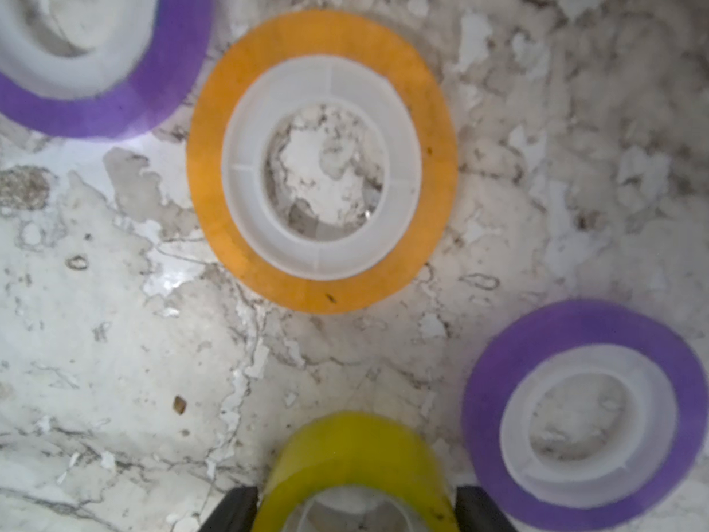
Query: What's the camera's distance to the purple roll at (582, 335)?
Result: About 8.4 centimetres.
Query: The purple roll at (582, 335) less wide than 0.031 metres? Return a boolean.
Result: False
